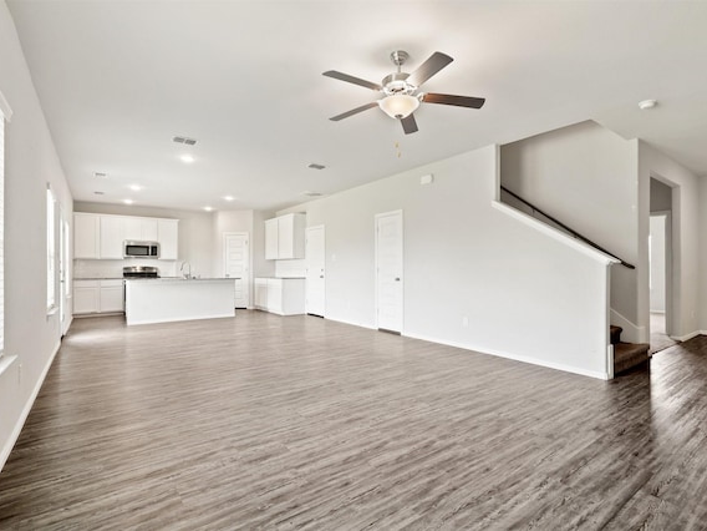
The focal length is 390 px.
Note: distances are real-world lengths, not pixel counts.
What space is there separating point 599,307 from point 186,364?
470 cm

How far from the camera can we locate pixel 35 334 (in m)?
3.61

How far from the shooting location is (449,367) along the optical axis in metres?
4.46

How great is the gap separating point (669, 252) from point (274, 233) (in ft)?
27.6

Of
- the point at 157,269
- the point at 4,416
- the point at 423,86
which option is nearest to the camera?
the point at 4,416

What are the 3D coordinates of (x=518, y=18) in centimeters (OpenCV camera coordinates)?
(106, -158, 246)

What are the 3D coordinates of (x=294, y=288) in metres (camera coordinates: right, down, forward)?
(-1.41, 0.55, 9.48)

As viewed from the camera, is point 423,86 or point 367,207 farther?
point 367,207

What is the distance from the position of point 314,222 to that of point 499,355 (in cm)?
547

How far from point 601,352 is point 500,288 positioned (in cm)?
136

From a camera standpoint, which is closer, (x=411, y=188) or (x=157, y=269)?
(x=411, y=188)

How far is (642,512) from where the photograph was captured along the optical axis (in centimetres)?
182

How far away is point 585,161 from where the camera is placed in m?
5.01

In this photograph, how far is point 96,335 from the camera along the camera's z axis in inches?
267

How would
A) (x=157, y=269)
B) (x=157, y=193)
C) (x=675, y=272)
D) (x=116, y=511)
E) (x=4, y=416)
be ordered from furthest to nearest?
(x=157, y=269)
(x=157, y=193)
(x=675, y=272)
(x=4, y=416)
(x=116, y=511)

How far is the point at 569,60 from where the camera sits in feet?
9.64

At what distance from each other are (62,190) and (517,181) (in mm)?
7079

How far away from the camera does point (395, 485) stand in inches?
82.1

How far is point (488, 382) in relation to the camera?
3.89 meters

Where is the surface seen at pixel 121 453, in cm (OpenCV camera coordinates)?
(-145, 117, 251)

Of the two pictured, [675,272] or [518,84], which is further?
[675,272]

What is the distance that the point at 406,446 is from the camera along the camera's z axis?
252 cm

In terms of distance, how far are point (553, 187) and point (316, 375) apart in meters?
4.07
